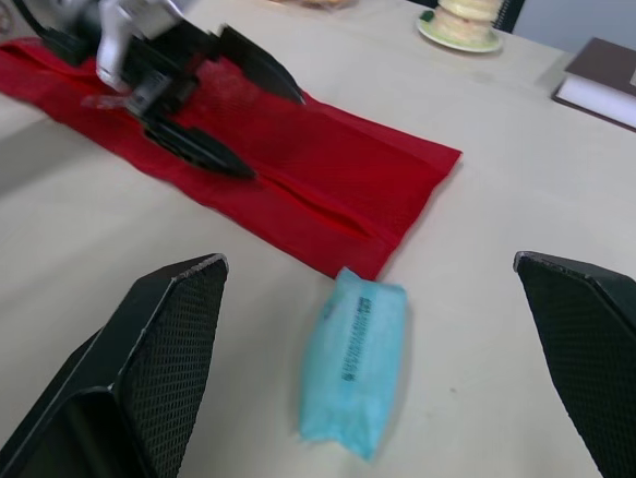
1. Of the surface at (489,58) and the surface at (358,239), which has the smaller depth?
the surface at (358,239)
2. What's the 3D distance the surface at (358,239) to the surface at (489,58)? [inches]
approximately 16.3 in
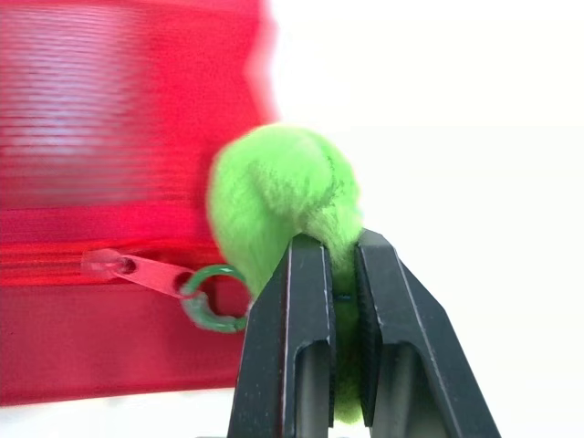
3. Of the surface at (331,403) and the surface at (260,136), which has the smaller depth?
the surface at (331,403)
4. What's the 3D distance the surface at (363,366) to the surface at (268,153)? [inches]
approximately 2.2 in
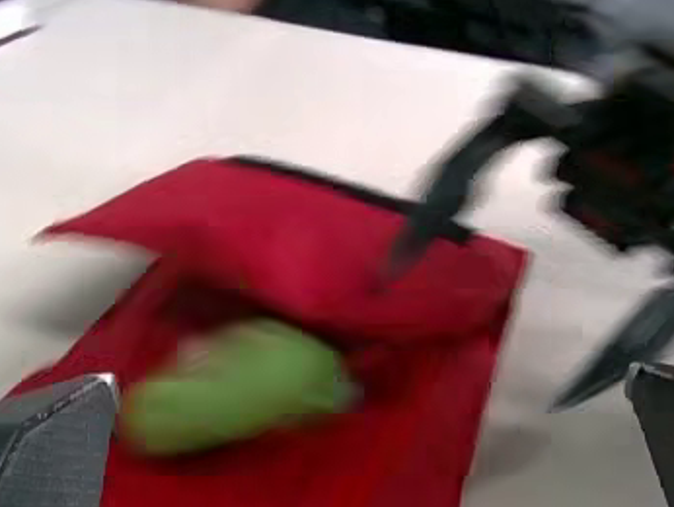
5. Of the surface at (318,441) and the surface at (150,311), which has the smaller depth?
the surface at (318,441)
6. What's the 3D distance the surface at (67,332) to the surface at (318,441)? [inches]
approximately 4.7 in
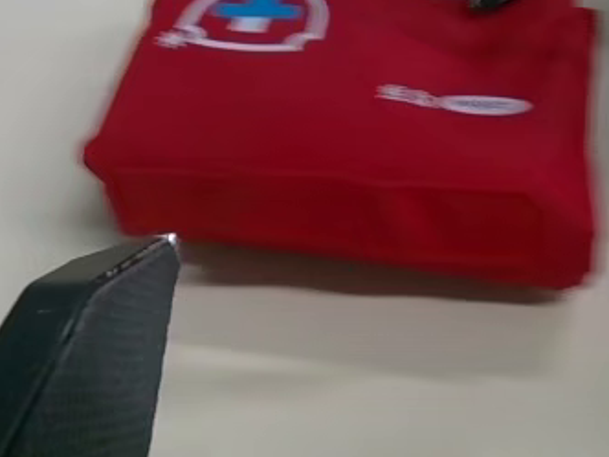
7. Of the surface at (61,435) and the surface at (444,10), which has the smaller depth?
the surface at (61,435)
8. What's the 3D distance the surface at (79,338) to the surface at (507,109)? [inches]
approximately 7.6 in
